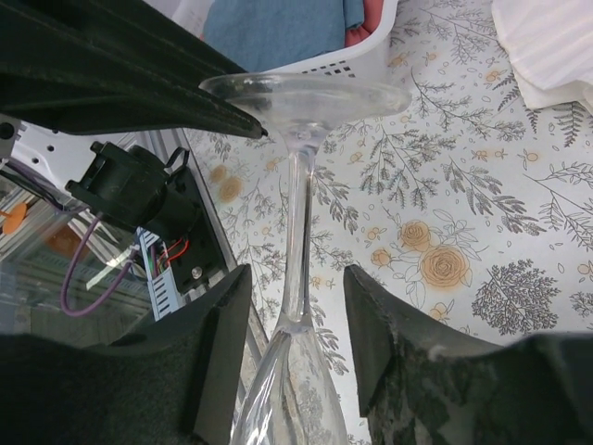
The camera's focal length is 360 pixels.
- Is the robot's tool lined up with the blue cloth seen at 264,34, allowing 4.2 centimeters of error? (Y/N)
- N.
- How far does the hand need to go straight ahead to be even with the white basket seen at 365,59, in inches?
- 10.6 inches in the pointing direction.
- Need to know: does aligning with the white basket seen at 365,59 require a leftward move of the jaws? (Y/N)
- N.
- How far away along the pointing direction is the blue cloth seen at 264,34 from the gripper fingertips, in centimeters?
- 42.2 centimeters along the approach axis.
